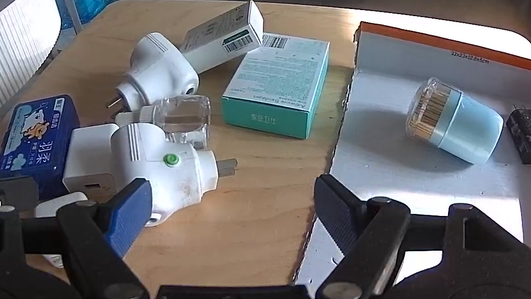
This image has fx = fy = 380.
[request] For an observer opposite the camera and looking at it, does the green button near (171, 158) appear to the right of the light-blue toothpick jar?
[reply] Yes.
[request] If the light-blue toothpick jar were pushed directly away from the centre of the photo, which way would it move in the image, left or right?
[reply] Right.
[request] If the white adapter is the target, which direction of camera turn would worsen the aim, left or right?
[reply] Right.
[request] To blur out the part of the orange-rimmed tray near (381, 87) for privacy, which half of the image should I blur, right or left?
[reply] Right.
[request] Swinging the camera left or right: which one points it more away from the white adapter?
[reply] Right.
